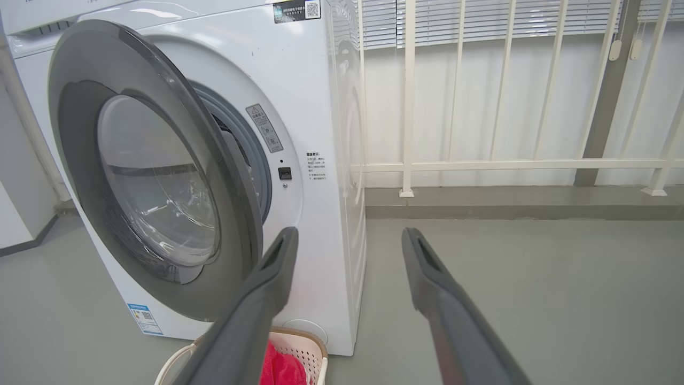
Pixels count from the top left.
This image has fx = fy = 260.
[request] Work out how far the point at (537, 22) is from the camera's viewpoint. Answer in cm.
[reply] Approx. 93.9 centimetres
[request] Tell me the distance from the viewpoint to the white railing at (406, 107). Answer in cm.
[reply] Approx. 112.3 centimetres
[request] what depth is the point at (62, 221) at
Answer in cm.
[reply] Approx. 147.8 centimetres
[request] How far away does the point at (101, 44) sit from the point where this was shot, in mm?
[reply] Approx. 321 millimetres
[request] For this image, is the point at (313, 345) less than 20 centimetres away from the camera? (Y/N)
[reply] N
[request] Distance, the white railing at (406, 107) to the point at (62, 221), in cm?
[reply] Approx. 203.0 centimetres
